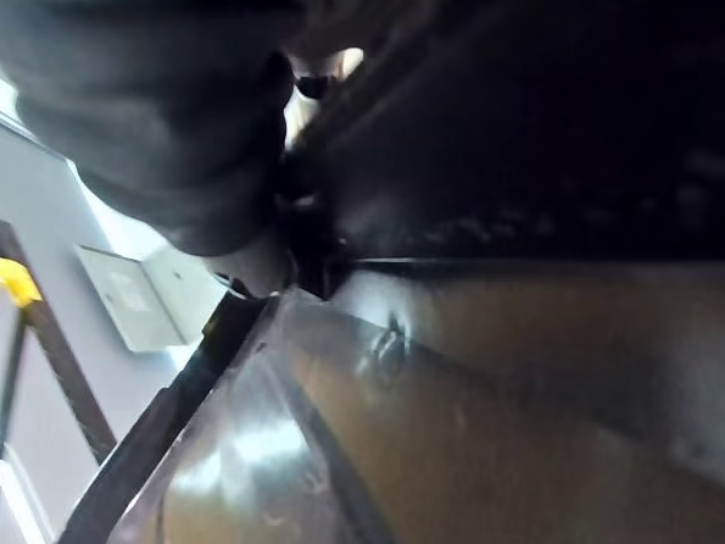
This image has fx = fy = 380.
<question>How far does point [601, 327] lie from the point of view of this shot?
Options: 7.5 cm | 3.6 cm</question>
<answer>7.5 cm</answer>
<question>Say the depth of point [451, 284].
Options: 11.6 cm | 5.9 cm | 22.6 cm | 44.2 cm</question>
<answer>11.6 cm</answer>
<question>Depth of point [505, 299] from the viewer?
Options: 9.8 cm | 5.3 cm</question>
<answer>9.8 cm</answer>
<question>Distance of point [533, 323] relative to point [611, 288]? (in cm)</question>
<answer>1.9 cm</answer>
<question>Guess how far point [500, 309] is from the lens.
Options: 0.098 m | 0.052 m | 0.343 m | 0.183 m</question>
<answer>0.098 m</answer>
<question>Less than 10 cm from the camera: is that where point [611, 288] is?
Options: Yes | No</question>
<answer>Yes</answer>
